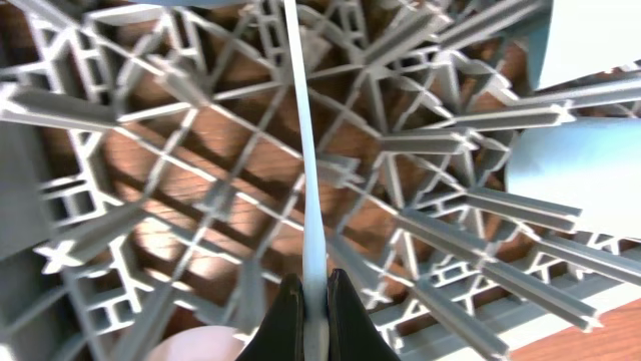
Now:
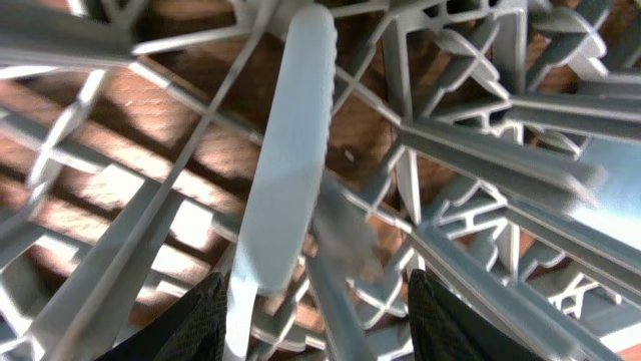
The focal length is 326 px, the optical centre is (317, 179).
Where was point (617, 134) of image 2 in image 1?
[507, 125]
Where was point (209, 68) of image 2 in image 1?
[255, 109]
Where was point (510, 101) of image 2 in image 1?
[453, 119]
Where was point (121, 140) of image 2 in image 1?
[198, 157]
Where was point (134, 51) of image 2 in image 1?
[211, 100]
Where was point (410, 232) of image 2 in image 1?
[396, 215]
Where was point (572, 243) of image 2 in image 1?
[507, 207]
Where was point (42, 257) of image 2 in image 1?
[140, 240]
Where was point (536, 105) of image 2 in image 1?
[472, 120]
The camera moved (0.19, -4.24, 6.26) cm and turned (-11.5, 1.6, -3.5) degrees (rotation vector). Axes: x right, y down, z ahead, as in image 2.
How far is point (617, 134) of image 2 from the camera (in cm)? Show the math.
Match in image 1: (507, 125)
Lens distortion: small
Corrected for the turn = (507, 125) rotated by (11.5, -1.6, 3.5) degrees = (509, 68)
Shift in x = 509 - 617 = -108 px
Pixels from centre = 509 - 317 = 192 px
Depth = (focal length * move right - pixels from centre * move ahead) / shift = (326 * 0.19 - 192 * 6.26) / (-108) = (61.94 - 1201.92) / (-108) = -1139.98 / (-108) = 10.6 cm
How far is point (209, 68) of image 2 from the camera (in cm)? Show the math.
Match in image 1: (255, 109)
Lens distortion: small
Corrected for the turn = (255, 109) rotated by (11.5, -1.6, 3.5) degrees = (248, 31)
Shift in x = 248 - 209 = 39 px
Pixels from centre = 248 - 317 = -69 px
Depth = (focal length * move right - pixels from centre * move ahead) / shift = (326 * 0.19 - (-69) * 6.26) / 39 = (61.94 - (-431.94)) / 39 = 493.88 / 39 = 12.7 cm
